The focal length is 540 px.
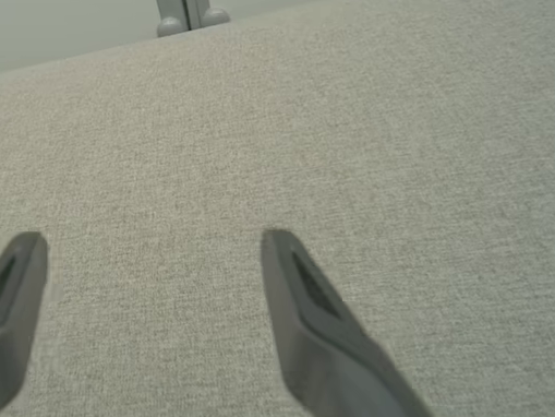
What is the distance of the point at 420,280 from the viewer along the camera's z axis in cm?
23.0

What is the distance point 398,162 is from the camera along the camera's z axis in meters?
0.279

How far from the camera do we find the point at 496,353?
208 millimetres

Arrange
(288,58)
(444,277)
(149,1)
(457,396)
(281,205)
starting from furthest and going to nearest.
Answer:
1. (149,1)
2. (288,58)
3. (281,205)
4. (444,277)
5. (457,396)

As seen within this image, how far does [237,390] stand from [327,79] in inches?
8.22

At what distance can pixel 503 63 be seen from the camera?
1.104 ft

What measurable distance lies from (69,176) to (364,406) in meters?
0.256

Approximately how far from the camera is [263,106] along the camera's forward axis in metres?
0.327

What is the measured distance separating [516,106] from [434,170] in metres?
0.065

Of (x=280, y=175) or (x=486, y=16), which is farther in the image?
(x=486, y=16)

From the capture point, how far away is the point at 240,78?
1.171 feet

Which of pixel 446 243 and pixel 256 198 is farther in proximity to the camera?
pixel 256 198

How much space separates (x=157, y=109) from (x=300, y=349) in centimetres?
27.5

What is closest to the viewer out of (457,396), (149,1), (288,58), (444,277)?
(457,396)

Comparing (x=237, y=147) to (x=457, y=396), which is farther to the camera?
(x=237, y=147)

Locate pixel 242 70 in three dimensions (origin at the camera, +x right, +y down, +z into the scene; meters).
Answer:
(-0.023, -0.092, 0.364)

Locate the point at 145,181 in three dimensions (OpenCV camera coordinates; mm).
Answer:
(-70, -14, 284)

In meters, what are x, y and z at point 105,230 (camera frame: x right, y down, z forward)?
(-0.084, 0.011, 0.257)

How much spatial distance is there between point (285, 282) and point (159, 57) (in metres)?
0.349

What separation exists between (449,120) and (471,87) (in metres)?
0.032

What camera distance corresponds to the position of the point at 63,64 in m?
0.433

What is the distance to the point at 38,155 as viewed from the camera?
1.019 feet

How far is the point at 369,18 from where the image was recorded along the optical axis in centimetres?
41.1
